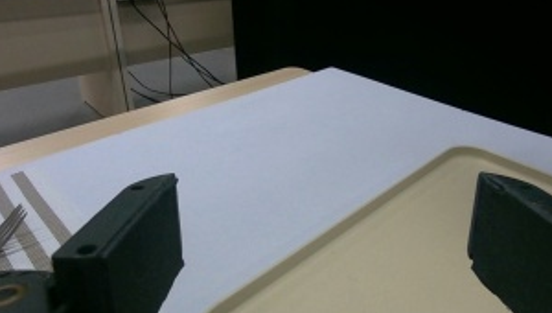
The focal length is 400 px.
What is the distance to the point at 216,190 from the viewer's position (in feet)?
1.312

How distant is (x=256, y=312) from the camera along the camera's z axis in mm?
269

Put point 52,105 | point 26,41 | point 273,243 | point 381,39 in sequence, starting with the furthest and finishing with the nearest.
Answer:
point 52,105 > point 26,41 > point 381,39 > point 273,243

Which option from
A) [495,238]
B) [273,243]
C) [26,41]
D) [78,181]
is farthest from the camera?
[26,41]

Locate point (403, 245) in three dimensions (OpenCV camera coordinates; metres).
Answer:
(0.107, 0.074, 0.325)

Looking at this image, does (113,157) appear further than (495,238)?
Yes

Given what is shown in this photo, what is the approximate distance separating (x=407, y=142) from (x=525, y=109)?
0.518m

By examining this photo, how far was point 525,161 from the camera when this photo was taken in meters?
0.450

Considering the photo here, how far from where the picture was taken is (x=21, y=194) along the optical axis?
390 mm

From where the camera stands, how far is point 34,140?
0.500 metres

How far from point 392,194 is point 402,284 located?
0.112 metres

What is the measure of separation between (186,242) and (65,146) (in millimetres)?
249

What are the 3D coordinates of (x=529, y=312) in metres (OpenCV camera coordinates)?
(0.051, 0.031, 0.077)

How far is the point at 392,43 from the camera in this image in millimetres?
1051

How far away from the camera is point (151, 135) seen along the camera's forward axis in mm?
500

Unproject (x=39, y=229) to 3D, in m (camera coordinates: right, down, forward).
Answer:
(-0.201, 0.062, 0.346)

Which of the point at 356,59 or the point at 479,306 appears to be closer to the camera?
the point at 479,306

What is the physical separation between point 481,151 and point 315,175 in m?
0.198

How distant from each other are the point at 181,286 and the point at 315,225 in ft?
0.413

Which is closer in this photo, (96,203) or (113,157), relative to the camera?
(96,203)

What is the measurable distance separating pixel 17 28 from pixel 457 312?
1.614 metres

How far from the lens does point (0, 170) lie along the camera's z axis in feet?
1.440

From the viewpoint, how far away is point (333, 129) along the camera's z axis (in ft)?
1.716
